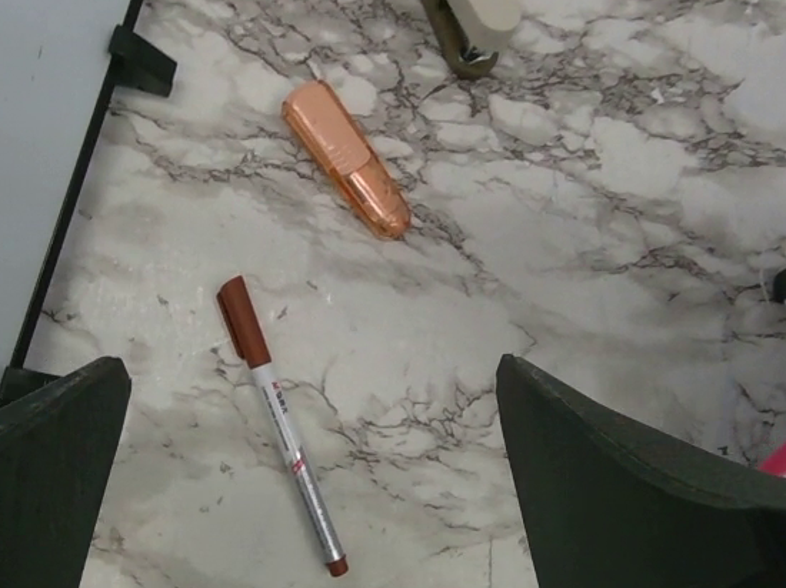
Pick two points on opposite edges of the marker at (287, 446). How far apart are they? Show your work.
Real span ~ 13.9 cm
Endpoints: (227, 282), (335, 575)
Span in pixels = sqrt((335 - 227)**2 + (575 - 282)**2) = 312 px
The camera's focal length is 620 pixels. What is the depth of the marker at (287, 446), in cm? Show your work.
Distance from the camera = focal length * real span / span in pixels = 620 * 13.9 / 312 = 27.6 cm
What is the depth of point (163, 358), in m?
0.282
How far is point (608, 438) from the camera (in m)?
0.092
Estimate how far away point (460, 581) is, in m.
0.290
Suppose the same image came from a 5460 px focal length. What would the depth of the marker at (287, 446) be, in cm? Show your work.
Distance from the camera = focal length * real span / span in pixels = 5460 * 13.9 / 312 = 243.2 cm
